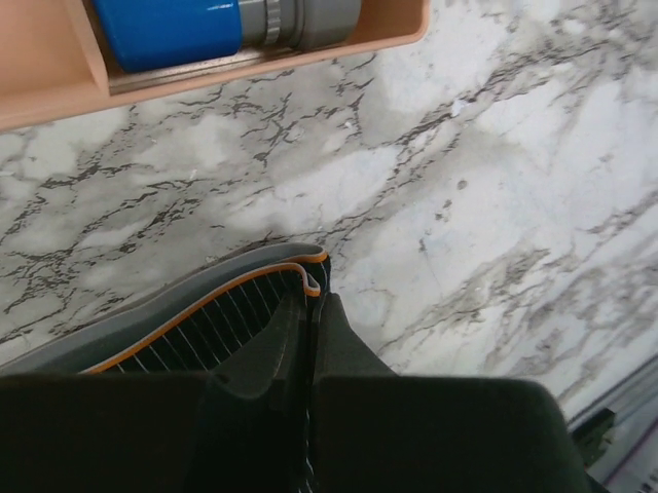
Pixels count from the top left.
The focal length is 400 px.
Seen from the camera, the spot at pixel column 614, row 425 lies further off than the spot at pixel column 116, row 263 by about 31.3 cm.
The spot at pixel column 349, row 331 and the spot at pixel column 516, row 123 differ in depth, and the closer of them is the spot at pixel column 349, row 331.
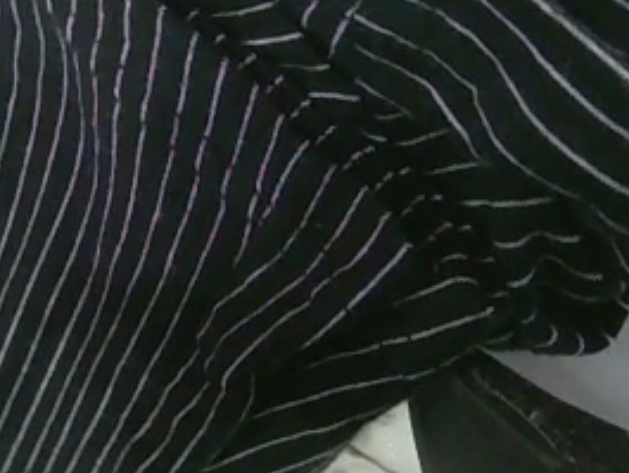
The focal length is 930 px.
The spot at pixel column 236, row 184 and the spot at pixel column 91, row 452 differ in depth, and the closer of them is the spot at pixel column 236, row 184.
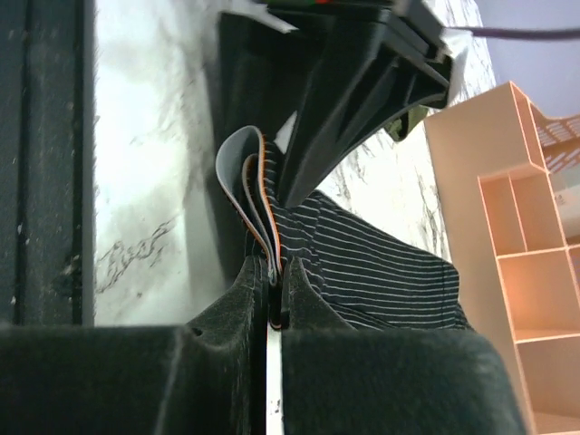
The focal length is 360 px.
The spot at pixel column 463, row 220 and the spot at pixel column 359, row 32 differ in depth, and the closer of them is the spot at pixel column 359, row 32.
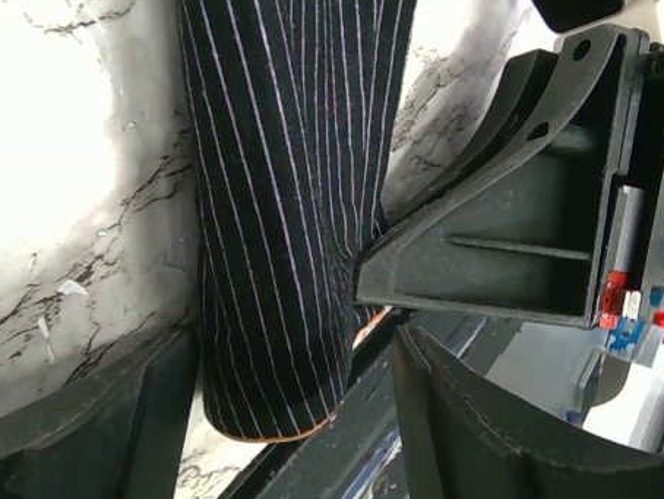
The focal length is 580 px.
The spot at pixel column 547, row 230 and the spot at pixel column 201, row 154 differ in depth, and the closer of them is the spot at pixel column 201, row 154.
